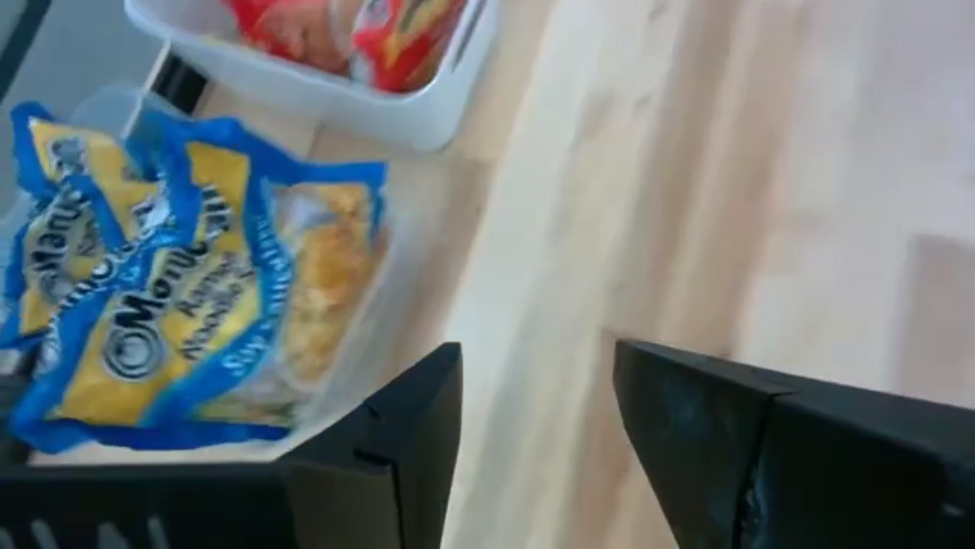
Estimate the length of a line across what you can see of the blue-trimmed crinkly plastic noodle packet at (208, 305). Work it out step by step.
True span ≈ 13.3 cm
Endpoints: (139, 449), (283, 151)
Span in pixels = sqrt((283 - 139)^2 + (449 - 151)^2) = 331 px
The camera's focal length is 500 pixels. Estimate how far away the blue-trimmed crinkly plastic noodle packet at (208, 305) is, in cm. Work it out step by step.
Depth = focal length * true span / span in pixels = 500 * 13.3 / 331 = 20.1 cm
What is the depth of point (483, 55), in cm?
34.6
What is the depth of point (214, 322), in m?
0.198
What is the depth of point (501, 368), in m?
0.303
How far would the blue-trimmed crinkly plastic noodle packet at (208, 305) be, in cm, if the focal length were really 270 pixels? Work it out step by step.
Depth = focal length * true span / span in pixels = 270 * 13.3 / 331 = 10.8 cm
